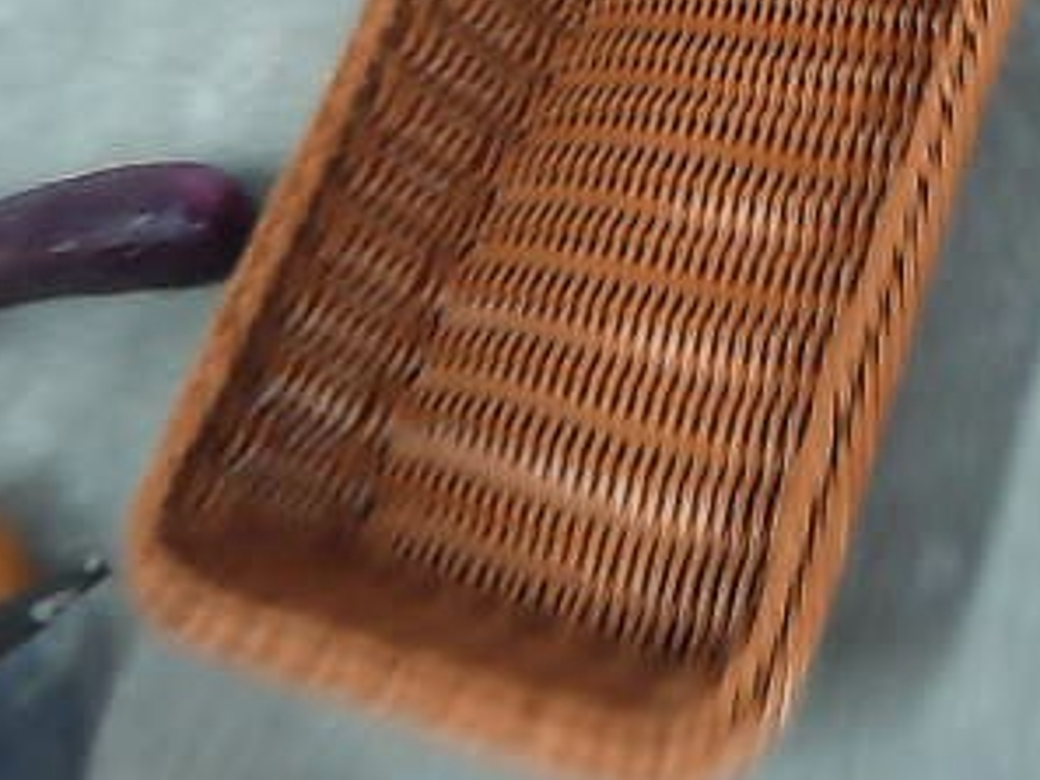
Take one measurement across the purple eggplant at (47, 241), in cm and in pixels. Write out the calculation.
Physical size ≈ 3.5 cm
Edge pixels: (40, 188), (55, 295)
Apparent size = sqrt((55 - 40)^2 + (295 - 188)^2) = 108 px
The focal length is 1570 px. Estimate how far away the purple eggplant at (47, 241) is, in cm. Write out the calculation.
Distance = focal length * physical size / apparent size = 1570 * 3.5 / 108 = 50.9 cm
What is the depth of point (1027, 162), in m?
0.440
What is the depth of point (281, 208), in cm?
44.3
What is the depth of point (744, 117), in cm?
46.6
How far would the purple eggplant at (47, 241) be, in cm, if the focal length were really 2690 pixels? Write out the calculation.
Distance = focal length * physical size / apparent size = 2690 * 3.5 / 108 = 87.2 cm
